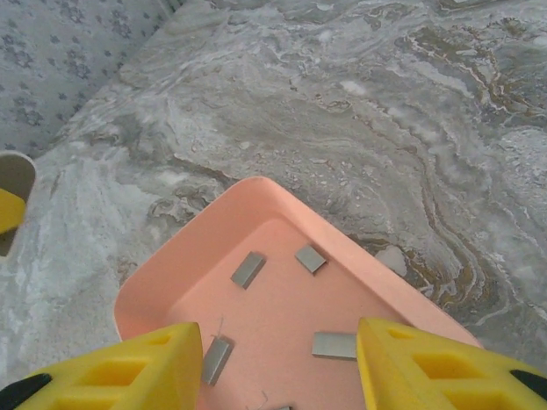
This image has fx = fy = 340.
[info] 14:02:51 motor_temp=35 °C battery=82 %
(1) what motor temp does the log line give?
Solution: 35 °C
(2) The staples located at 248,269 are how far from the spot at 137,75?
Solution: 16.9 in.
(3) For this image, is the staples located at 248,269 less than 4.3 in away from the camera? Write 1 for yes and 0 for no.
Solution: 0
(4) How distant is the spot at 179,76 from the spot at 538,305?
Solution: 18.1 in.
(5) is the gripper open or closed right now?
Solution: it's open
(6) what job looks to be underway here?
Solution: it looks like the gripper is about to pick up small metallic pieces from a pink tray.
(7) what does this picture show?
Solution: a yellow two-fingered gripper is over a pink tray holding a few small grey metallic pieces, on a grey marbled surface.
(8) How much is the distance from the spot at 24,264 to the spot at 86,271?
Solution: 3.9 in.
